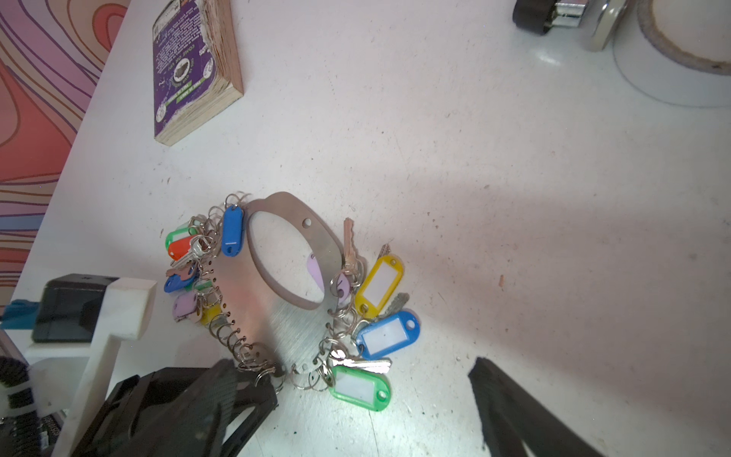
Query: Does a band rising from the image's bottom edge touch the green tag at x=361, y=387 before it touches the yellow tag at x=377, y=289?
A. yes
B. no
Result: A
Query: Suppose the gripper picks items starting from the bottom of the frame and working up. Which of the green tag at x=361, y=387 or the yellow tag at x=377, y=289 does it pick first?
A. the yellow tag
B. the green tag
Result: B
